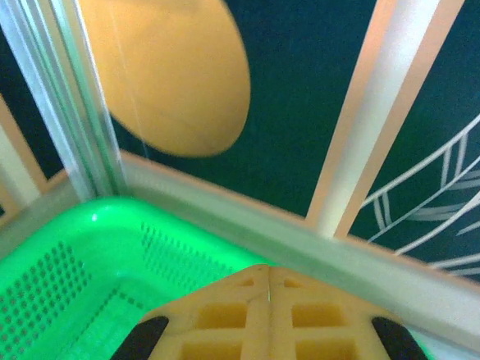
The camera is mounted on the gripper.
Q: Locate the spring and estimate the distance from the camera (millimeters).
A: I can't find the spring in this picture.
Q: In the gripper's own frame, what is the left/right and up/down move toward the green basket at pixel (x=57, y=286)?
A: 199 millimetres to the left, then 171 millimetres down
